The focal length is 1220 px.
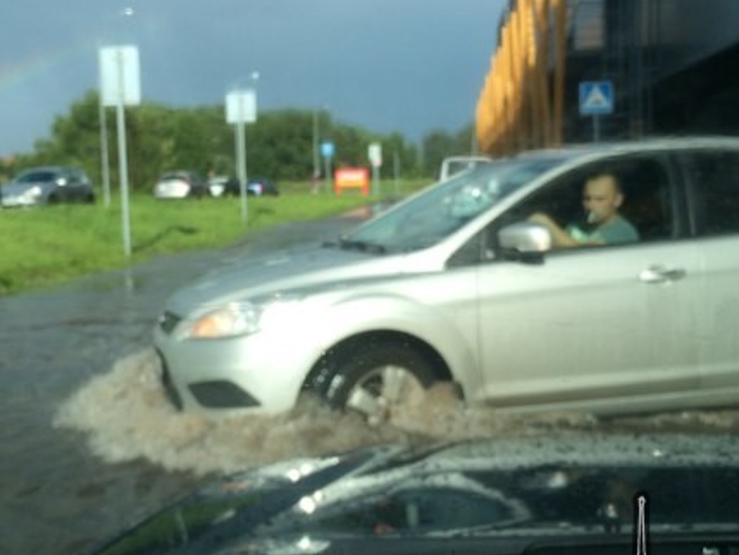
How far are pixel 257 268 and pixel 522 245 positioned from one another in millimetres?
1562

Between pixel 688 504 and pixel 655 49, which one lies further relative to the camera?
pixel 655 49

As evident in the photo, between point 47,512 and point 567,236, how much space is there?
9.90 ft

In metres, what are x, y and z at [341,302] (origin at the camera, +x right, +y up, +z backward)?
(-0.14, -0.12, -6.11)

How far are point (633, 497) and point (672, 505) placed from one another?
0.38 ft

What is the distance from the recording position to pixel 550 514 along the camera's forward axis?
2606 millimetres

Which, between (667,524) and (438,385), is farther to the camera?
(438,385)

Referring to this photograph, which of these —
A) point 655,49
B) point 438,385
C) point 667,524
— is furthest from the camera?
point 655,49

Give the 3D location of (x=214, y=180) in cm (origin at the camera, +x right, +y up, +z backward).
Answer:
(-827, 519, -6501)

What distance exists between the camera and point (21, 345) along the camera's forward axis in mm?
11185

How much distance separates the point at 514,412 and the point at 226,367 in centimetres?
149

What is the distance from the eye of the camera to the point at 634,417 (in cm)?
668

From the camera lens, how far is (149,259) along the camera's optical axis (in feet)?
69.8

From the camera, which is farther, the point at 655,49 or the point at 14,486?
the point at 655,49

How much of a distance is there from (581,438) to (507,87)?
4614cm

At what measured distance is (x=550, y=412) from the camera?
21.1 ft

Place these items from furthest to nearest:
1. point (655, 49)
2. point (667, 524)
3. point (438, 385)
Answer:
point (655, 49) → point (438, 385) → point (667, 524)

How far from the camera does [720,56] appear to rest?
20.6 metres

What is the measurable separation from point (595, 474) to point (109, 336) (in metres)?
9.01

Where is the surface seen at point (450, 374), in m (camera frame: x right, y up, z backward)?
(0.41, -0.49, -6.23)

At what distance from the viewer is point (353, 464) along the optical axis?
11.2ft

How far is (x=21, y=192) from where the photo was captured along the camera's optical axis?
127 ft

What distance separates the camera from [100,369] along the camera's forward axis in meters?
9.78
